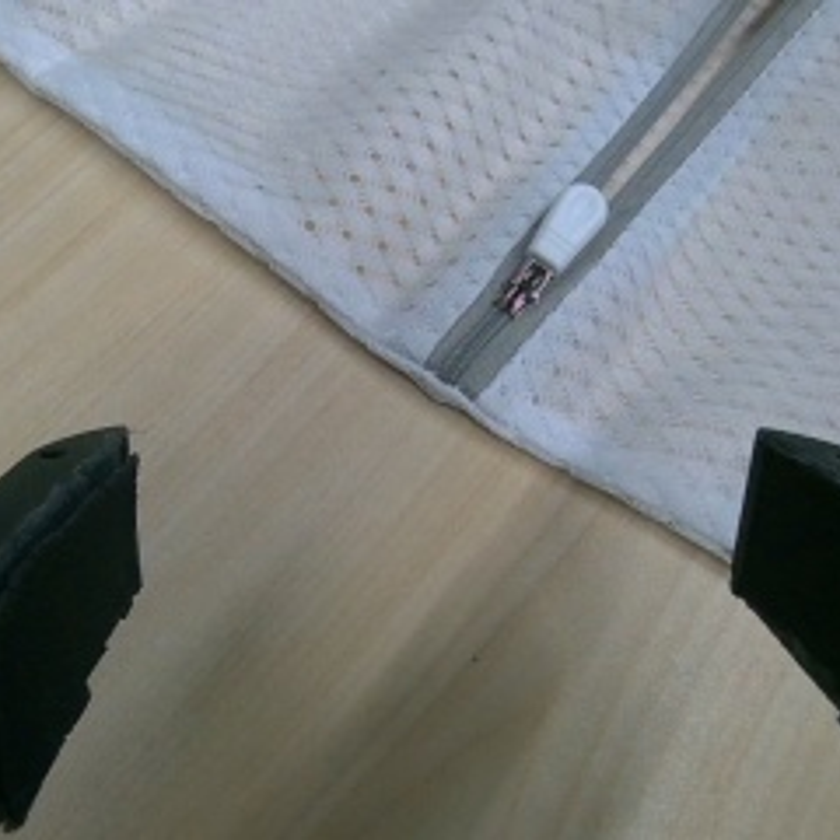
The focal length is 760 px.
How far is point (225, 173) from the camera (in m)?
0.162
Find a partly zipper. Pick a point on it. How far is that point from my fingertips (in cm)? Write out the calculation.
Where the fingertips would meet: pixel (436, 470), depth ~ 11.4 cm
Partly zipper: pixel (498, 323), depth ~ 15.3 cm
Ahead = object depth - fingertip depth = 15.3 - 11.4 = 3.9 cm
Right of the fingertips ~ 1.6 cm
Down from the fingertips ~ -2.7 cm
Straight-line distance = sqrt(ahead**2 + right**2 + down**2) = sqrt(3.9**2 + 1.6**2 + (-2.7)**2) = 5.0 cm
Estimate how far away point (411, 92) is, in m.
0.172
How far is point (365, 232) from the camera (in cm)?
15.8
